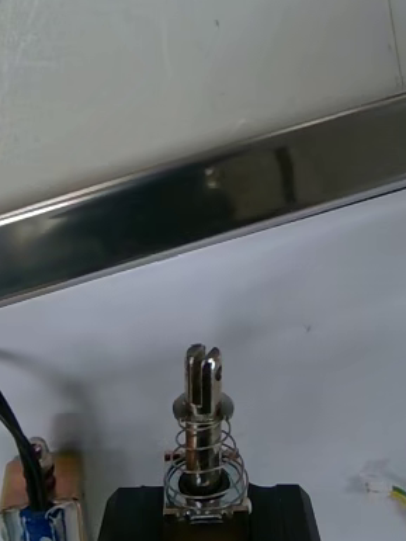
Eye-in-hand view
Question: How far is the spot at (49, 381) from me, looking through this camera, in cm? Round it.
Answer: 12 centimetres

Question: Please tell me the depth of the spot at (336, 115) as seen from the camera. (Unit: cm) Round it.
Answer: 10 centimetres

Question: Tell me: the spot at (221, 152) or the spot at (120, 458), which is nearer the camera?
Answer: the spot at (221, 152)

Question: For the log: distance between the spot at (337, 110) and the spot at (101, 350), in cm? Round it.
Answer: 7 centimetres

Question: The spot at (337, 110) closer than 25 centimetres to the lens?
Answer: yes

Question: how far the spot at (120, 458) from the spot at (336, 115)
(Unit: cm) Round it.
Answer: 9 centimetres

